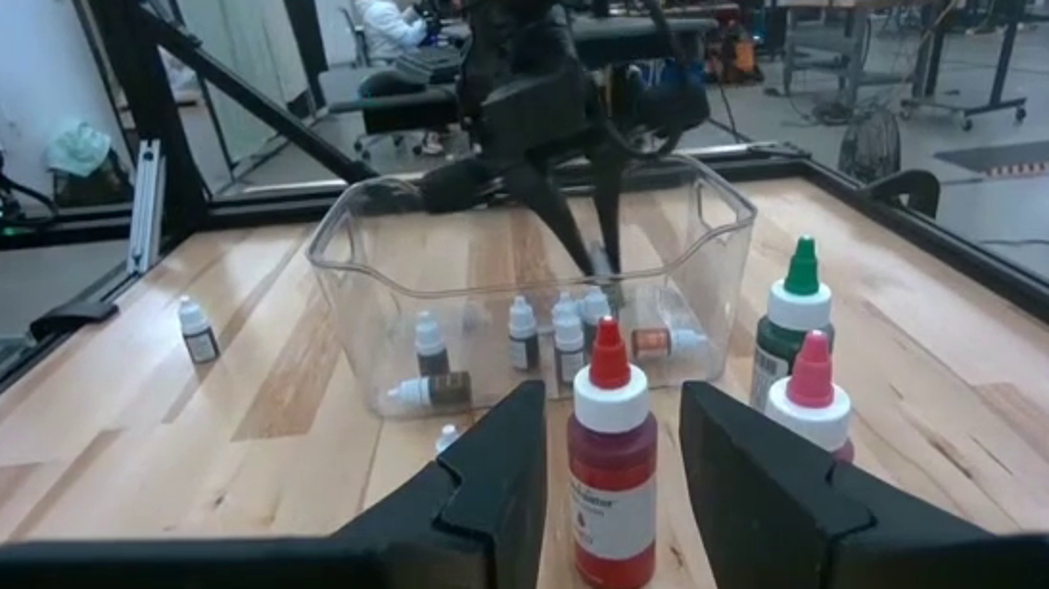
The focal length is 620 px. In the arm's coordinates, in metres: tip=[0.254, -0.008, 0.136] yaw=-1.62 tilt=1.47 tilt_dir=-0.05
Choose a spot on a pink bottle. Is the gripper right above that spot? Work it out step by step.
Pink bottle: at (810, 396)
Going straight down, the gripper lands: below the picture
Offset right in the picture ≈ 0.074 m
Offset up in the picture ≈ 0.081 m
Picture right, in the arm's axes = (cos(yaw), sin(yaw)) = (cos(-1.62), sin(-1.62)) = (-0.049, -0.999)
Picture up, in the arm's axes = (-sin(yaw), cos(yaw)) = (0.999, -0.049)
Move = offset right · picture right + offset up · picture up = 0.074 · (-0.049, -0.999) + 0.081 · (0.999, -0.049) = (0.077, -0.078) m
Goal = tip + move = (0.254, -0.008) + (0.077, -0.078) = (0.331, -0.086) m
Length of the move = √(0.077² + (-0.078)²) = 0.110 m
Lined up (within 0.02 m)? 0.110 ≥ 0.02, so no
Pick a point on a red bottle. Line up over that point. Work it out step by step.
Red bottle: at (610, 457)
Going straight down, the gripper lands: below the picture
Offset right in the picture ≈ 0.009 m
Offset up in the picture ≈ 0.086 m
Picture right, in the arm's axes = (cos(yaw), sin(yaw)) = (cos(-1.62), sin(-1.62)) = (-0.049, -0.999)
Picture up, in the arm's axes = (-sin(yaw), cos(yaw)) = (0.999, -0.049)
Move = offset right · picture right + offset up · picture up = 0.009 · (-0.049, -0.999) + 0.086 · (0.999, -0.049) = (0.085, -0.013) m
Goal = tip + move = (0.254, -0.008) + (0.085, -0.013) = (0.339, -0.021) m
Length of the move = √(0.085² + (-0.013)²) = 0.086 m
Lined up before moving (within 0.02 m)? 0.086 ≥ 0.02, so no
